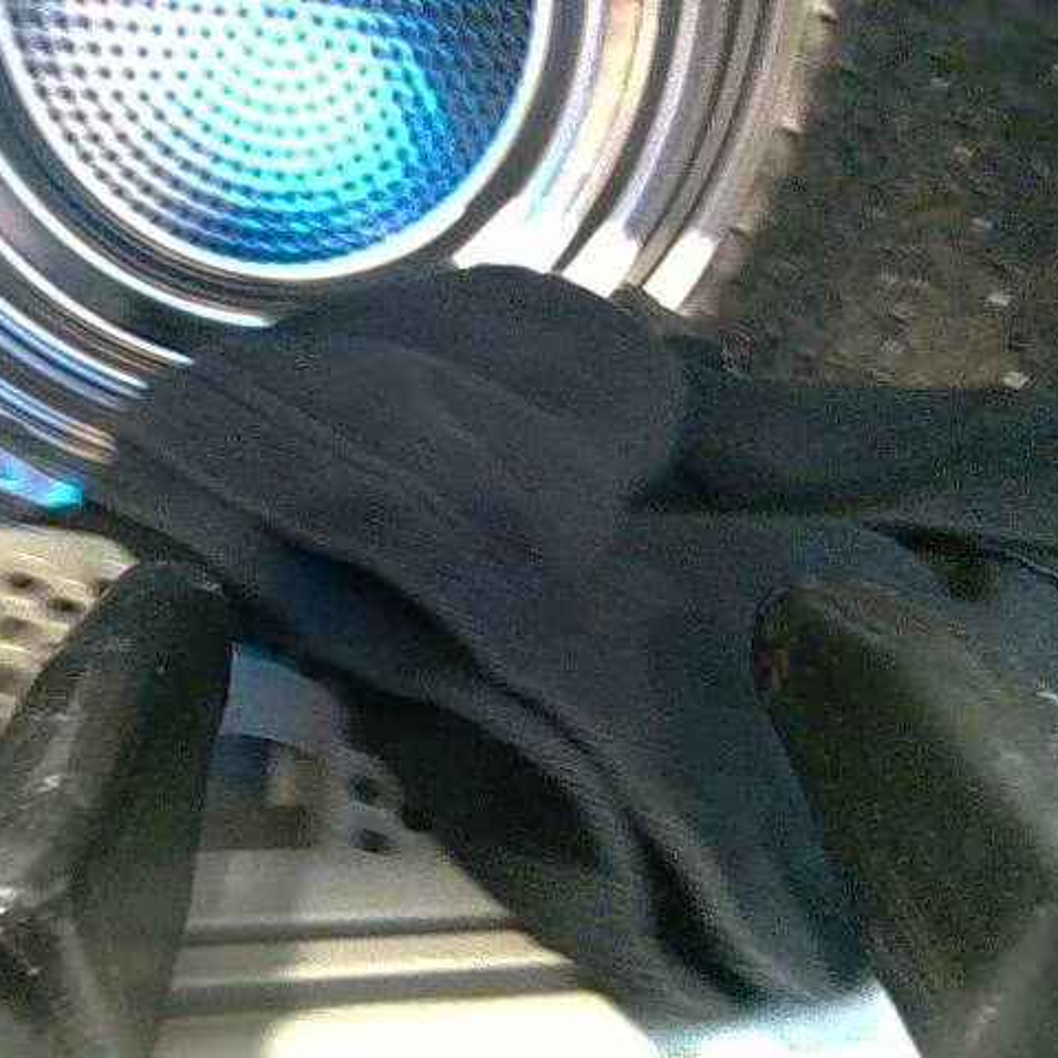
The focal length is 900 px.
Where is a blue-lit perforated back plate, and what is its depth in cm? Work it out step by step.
Position in the image: (276, 133)
Edges: (45, 135), (499, 135)
Size in the image = 499 - 45 = 454 px
Actual size ≈ 28.4 cm
Distance from the camera = focal length · actual size / size in the image = 900 · 28.4 / 454 = 56.3 cm
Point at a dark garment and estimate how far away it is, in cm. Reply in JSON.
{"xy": [525, 519], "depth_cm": 11.8}
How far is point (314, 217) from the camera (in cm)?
58.5
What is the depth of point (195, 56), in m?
0.554
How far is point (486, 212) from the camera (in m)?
0.597
